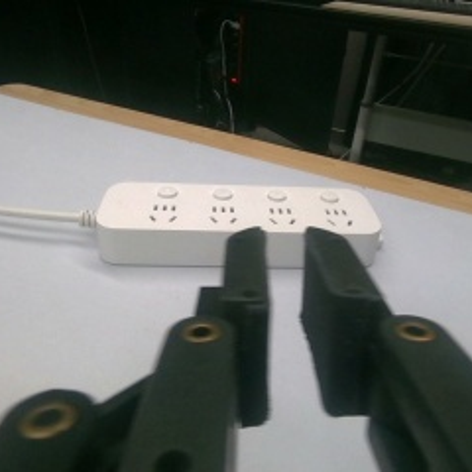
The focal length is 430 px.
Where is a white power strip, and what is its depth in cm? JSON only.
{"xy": [166, 223], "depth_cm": 29.2}
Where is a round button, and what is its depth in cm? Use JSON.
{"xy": [276, 195], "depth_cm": 33.3}
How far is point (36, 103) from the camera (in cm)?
57.4
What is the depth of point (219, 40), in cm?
200.2
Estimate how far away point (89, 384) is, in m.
0.22
